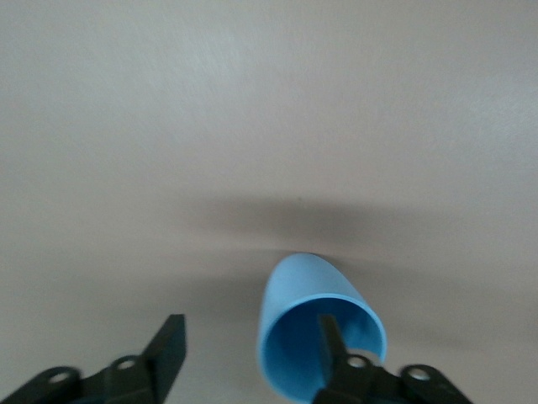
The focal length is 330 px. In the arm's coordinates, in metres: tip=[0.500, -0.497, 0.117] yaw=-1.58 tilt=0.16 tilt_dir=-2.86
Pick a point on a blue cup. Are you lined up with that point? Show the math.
Blue cup: pixel (305, 288)
Where the gripper would land: (252, 248)
Error right in the picture ≈ 0.031 m
Error up in the picture ≈ 0.008 m (as if seen from straight overhead; perspective puts the point's pixel below the landing spot)
Picture right, in the arm's axes = (cos(yaw), sin(yaw)) = (cos(-1.58), sin(-1.58)) = (-0.009, -1.000)
Picture up, in the arm's axes = (-sin(yaw), cos(yaw)) = (1.000, -0.009)
Move = error right × picture right + error up × picture up = 0.031 × (-0.009, -1.000) + 0.008 × (1.000, -0.009) = (0.008, -0.031) m
Goal = tip + move = (0.500, -0.497) + (0.008, -0.031) = (0.508, -0.528) m
Distance to move = √(0.008² + (-0.031)²) = 0.032 m
Lined up (within 0.02 m)? 0.032 ≥ 0.02, so no
